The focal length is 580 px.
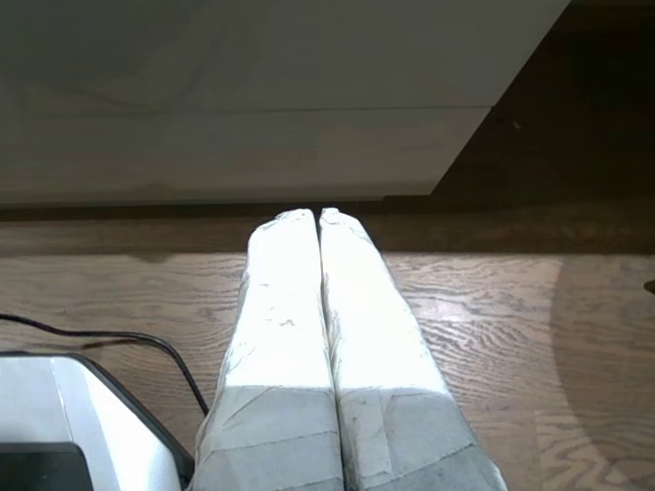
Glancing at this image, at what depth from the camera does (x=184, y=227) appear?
0.888 meters

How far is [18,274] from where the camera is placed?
33.24 inches

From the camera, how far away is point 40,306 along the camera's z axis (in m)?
0.834

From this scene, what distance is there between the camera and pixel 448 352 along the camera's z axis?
0.882 m

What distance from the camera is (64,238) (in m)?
0.867

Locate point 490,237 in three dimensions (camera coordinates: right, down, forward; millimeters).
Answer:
(252, -11, 946)

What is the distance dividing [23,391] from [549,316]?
0.738m

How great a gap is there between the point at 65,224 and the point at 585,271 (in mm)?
813

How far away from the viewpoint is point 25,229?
0.865 meters

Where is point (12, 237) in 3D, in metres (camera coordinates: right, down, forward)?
(-0.492, -0.013, 0.859)

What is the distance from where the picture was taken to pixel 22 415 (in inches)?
22.32

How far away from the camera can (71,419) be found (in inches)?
22.43

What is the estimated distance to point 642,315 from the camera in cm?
93.8

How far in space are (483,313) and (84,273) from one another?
0.611 meters

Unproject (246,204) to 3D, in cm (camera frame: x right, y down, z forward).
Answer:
(-12.9, -6.3, 90.1)

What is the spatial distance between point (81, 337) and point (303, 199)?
1.281 feet

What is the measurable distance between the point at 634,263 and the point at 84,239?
0.859 metres
